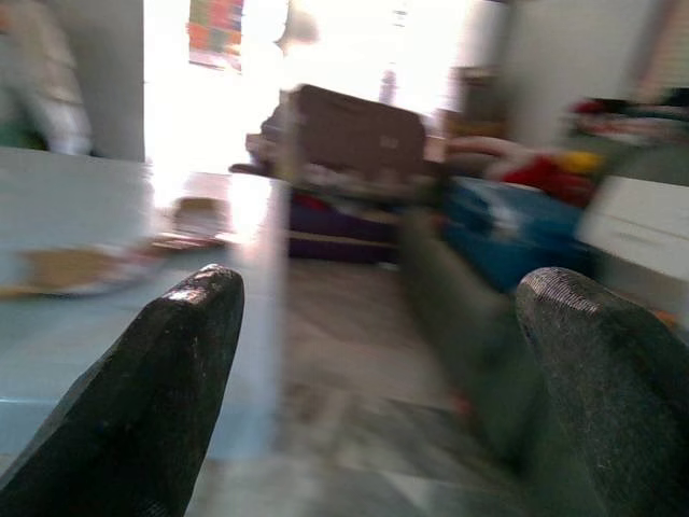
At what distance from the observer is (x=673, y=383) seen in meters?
0.061

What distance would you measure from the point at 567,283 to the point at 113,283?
40.6 cm

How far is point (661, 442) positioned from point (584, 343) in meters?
0.018

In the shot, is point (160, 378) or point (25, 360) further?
point (25, 360)

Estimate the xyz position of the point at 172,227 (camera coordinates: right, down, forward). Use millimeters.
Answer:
(-241, -37, 594)

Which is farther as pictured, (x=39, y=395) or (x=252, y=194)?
(x=252, y=194)

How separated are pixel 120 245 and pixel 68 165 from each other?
50.6cm

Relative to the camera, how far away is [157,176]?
34.62 inches

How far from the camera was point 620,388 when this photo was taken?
2.59 inches

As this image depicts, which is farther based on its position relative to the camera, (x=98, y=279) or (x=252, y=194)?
(x=252, y=194)

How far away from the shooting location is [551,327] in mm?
85

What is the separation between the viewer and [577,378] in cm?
7.6

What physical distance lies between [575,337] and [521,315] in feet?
0.085

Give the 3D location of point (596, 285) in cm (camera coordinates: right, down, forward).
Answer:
(5.0, 0.6, 8.5)

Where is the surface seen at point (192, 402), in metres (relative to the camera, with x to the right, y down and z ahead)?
(-0.025, 0.024, 0.069)

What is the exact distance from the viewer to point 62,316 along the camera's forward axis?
13.77 inches

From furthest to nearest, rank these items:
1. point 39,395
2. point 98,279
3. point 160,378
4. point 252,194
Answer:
1. point 252,194
2. point 98,279
3. point 39,395
4. point 160,378

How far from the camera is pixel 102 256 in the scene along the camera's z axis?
0.429 meters

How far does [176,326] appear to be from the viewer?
69 mm

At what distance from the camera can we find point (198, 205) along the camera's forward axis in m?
0.646

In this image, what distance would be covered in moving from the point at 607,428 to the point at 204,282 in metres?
0.075

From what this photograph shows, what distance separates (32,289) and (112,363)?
1.240 ft

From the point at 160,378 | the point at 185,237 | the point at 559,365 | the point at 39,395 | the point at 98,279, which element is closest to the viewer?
the point at 160,378
